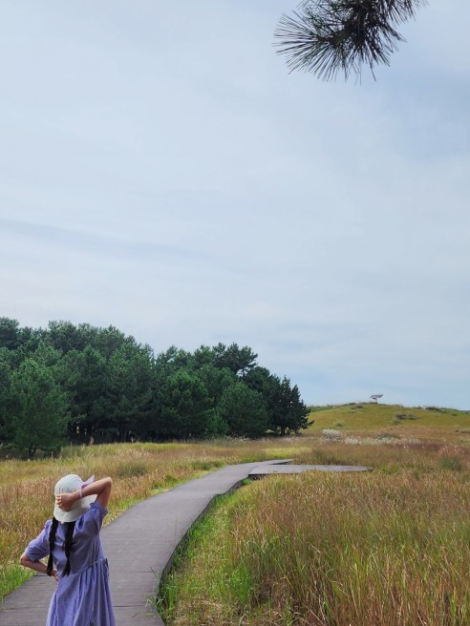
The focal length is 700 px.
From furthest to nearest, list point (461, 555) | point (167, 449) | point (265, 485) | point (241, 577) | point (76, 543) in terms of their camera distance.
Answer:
point (167, 449)
point (265, 485)
point (241, 577)
point (461, 555)
point (76, 543)

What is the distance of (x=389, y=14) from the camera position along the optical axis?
21.3 ft

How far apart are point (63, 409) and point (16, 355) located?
27.9 meters

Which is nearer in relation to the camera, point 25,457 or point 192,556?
point 192,556

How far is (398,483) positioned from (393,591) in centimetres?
905

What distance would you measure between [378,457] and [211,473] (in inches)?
229

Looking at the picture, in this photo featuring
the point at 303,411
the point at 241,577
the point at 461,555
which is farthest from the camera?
the point at 303,411

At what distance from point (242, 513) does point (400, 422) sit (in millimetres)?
60390

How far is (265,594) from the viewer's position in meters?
7.25

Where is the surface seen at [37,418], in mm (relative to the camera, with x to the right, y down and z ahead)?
(-9584, 4962, 34818)

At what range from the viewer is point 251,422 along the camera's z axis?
54448 millimetres

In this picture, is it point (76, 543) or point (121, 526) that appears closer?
point (76, 543)

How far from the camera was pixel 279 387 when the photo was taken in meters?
64.3

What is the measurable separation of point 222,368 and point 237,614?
197 feet

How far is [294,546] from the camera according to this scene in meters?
7.58

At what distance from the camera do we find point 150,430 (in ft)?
182

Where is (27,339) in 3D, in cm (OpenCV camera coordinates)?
(-2259, 263, 7670)

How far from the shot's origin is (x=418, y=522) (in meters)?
8.09

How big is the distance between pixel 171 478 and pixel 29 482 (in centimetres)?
369

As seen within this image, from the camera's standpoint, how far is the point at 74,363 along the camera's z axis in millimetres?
51526

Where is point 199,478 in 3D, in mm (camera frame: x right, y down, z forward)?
(-1002, 4372, 19875)

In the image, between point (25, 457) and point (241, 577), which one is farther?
point (25, 457)

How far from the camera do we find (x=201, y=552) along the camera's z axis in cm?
991
